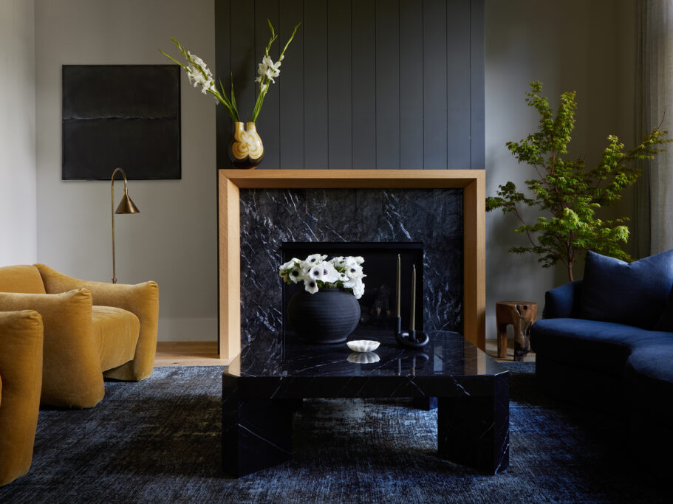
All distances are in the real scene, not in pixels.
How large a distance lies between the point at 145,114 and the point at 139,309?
205 cm

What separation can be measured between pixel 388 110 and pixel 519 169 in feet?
4.40

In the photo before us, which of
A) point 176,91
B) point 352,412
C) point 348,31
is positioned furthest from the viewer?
point 176,91

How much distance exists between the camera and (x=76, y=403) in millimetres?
2561

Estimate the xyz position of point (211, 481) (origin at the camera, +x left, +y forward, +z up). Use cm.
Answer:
(41, 180, -76)

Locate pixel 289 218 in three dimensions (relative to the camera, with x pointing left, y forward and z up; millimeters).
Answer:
(339, 3927, 245)

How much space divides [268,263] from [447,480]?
240cm

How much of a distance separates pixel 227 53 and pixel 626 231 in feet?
9.89

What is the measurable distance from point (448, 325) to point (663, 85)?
219cm

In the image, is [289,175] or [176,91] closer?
[289,175]

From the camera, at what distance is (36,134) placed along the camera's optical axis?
4.58 m

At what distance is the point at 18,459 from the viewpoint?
179cm

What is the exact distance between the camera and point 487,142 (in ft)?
14.7

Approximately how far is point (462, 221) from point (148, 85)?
110 inches

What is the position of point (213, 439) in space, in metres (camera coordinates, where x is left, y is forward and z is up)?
(0.49, 2.19, -0.75)

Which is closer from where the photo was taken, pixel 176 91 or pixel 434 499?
pixel 434 499

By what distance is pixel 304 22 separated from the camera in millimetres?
3856

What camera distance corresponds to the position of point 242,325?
395 cm

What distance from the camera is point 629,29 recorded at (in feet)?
14.1

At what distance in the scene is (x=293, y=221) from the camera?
393 centimetres

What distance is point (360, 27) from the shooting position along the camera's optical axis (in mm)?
3855

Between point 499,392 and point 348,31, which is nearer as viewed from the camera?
point 499,392

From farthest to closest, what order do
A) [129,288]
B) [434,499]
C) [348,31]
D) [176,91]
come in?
[176,91], [348,31], [129,288], [434,499]
